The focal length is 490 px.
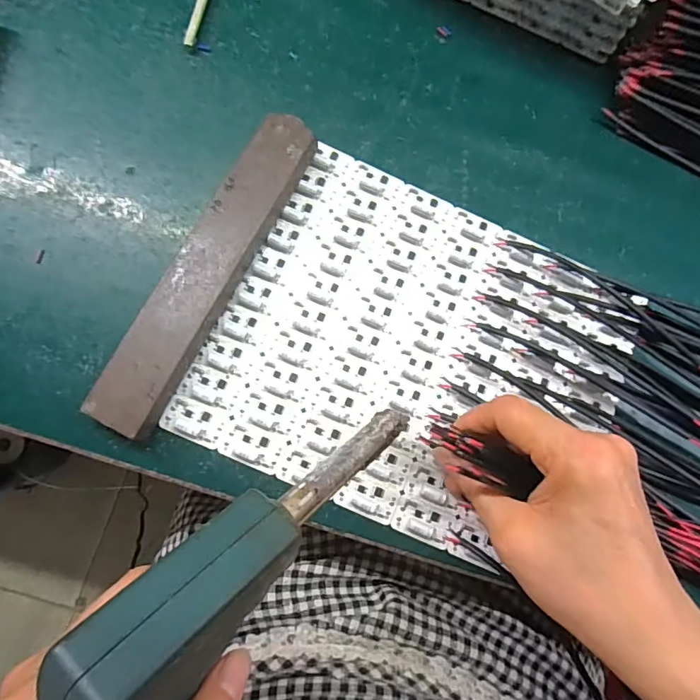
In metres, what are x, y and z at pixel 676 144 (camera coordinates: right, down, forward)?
(0.225, -0.142, 0.341)

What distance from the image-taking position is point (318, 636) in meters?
0.297

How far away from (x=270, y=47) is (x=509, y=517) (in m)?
0.314

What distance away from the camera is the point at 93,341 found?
276 mm

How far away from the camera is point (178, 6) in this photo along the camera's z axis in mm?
316

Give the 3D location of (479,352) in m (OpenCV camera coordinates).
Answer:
(0.079, 0.002, 0.301)

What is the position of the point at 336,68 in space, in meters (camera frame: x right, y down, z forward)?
(-0.009, -0.184, 0.324)

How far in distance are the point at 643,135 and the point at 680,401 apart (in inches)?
7.20

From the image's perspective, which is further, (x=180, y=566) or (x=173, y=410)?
(x=173, y=410)

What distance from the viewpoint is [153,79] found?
30.6 cm

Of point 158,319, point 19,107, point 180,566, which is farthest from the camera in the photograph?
point 19,107

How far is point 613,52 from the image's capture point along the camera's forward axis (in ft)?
1.126

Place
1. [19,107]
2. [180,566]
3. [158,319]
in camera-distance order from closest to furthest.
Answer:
[180,566], [158,319], [19,107]

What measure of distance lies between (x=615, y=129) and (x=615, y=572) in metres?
0.290

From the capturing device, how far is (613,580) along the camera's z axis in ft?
0.648

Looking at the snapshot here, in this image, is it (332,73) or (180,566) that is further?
(332,73)

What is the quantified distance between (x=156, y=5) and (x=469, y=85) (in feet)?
0.685

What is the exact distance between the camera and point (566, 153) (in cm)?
33.6

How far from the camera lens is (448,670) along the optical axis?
305 mm

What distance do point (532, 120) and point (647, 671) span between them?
1.038ft

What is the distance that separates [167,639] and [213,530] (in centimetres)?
3.5

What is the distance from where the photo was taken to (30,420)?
267 millimetres

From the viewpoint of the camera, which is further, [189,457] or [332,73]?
[332,73]
